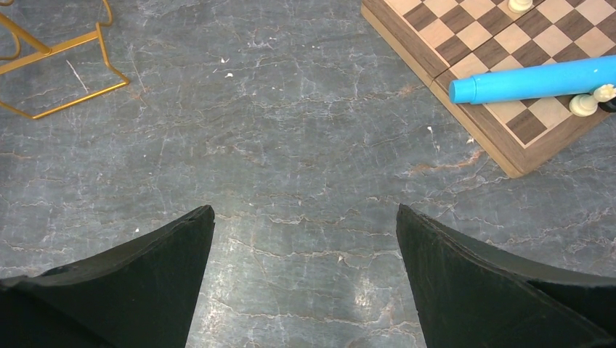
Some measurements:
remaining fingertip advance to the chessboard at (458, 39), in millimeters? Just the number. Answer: 275
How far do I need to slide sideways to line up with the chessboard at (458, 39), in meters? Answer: right: 0.180
